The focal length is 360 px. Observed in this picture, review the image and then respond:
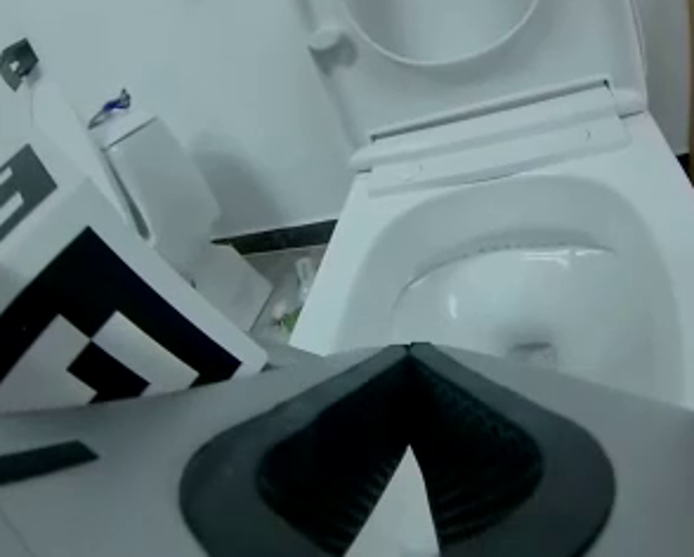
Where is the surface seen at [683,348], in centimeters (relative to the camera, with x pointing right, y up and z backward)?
(19.4, -5.6, -16.4)

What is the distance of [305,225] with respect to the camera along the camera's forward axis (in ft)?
3.766

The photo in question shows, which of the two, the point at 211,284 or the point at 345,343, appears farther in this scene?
the point at 211,284

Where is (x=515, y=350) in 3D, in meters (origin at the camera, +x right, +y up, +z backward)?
(0.236, -0.113, -0.491)

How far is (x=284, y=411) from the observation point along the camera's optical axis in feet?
0.272

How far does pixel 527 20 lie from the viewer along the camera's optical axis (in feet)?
0.862

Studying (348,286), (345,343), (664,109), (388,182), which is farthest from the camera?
(664,109)

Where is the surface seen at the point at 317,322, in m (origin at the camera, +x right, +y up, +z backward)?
(-0.027, -0.040, -0.340)

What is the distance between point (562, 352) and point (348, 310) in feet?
1.004

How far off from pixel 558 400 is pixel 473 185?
1.089ft

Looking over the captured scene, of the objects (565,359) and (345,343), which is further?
(565,359)

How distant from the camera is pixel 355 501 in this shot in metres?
0.100

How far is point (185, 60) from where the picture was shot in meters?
0.805

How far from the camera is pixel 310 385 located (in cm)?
9.5

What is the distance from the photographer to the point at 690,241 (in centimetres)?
19.1

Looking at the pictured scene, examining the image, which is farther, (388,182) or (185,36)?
(185,36)

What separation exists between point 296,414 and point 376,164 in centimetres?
39.9

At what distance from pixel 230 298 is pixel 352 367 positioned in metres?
1.013

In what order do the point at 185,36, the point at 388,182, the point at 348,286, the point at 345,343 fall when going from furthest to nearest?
the point at 185,36
the point at 388,182
the point at 348,286
the point at 345,343

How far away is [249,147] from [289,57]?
322 mm

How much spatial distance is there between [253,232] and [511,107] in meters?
1.062

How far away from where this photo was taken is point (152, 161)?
779 mm

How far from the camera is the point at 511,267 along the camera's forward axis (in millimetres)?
433
